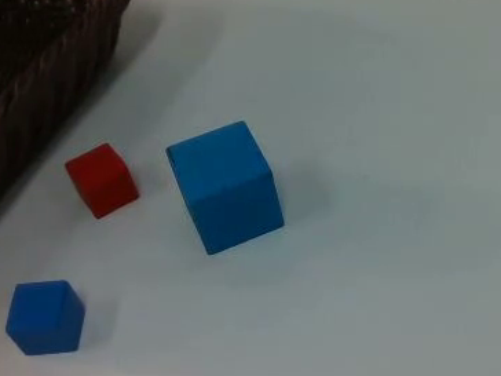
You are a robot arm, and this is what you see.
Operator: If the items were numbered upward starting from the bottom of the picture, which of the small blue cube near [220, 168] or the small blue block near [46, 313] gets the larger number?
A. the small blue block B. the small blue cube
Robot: B
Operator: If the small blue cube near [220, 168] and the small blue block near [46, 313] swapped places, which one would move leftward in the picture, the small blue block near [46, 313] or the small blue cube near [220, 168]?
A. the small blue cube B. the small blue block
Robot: A
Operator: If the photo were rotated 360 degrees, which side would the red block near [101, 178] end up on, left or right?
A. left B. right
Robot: A
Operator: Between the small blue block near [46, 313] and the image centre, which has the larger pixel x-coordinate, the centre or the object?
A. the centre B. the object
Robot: A
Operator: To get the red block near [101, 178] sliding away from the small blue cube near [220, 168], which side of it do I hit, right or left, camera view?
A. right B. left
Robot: A
